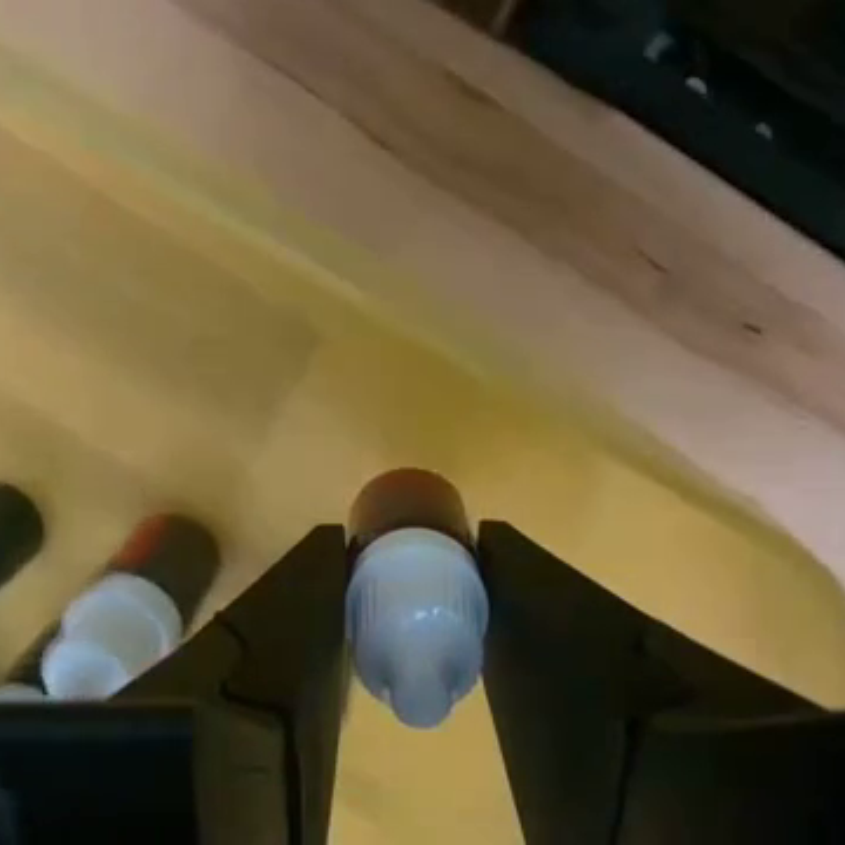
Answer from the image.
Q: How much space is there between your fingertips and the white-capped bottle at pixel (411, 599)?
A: approximately 2.7 centimeters
